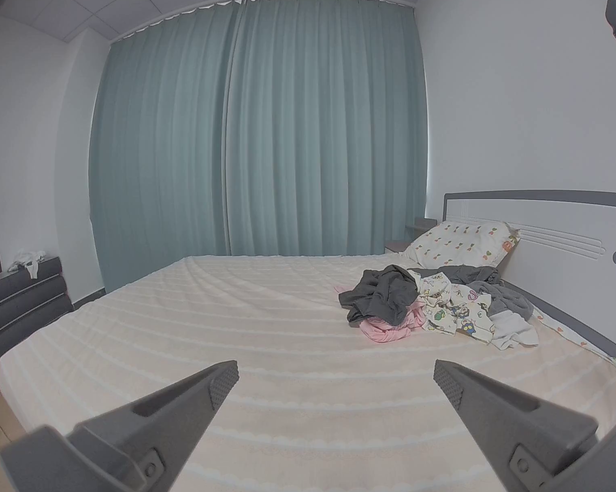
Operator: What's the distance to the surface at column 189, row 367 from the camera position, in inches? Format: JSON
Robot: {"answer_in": 16.3}
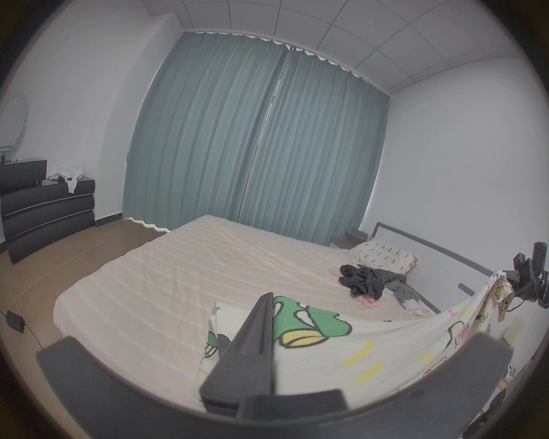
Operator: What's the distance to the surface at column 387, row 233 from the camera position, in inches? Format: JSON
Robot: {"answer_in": 56.5}
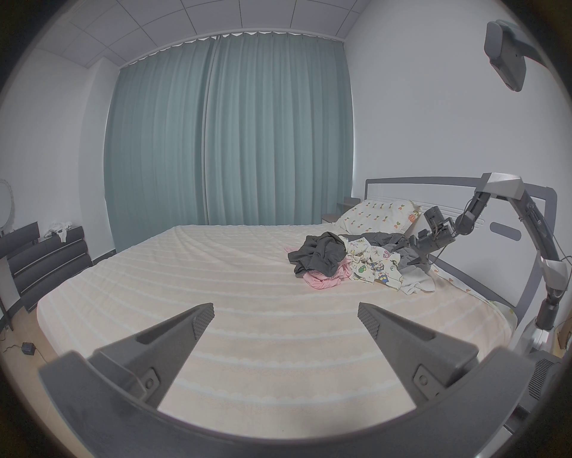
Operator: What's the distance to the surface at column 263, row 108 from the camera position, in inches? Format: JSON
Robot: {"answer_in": 54.9}
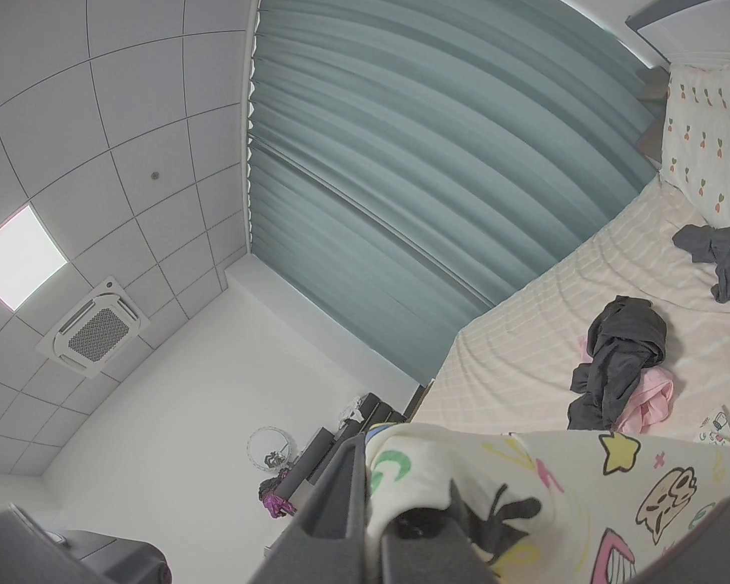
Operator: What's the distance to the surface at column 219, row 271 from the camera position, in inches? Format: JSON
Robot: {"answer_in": 121.8}
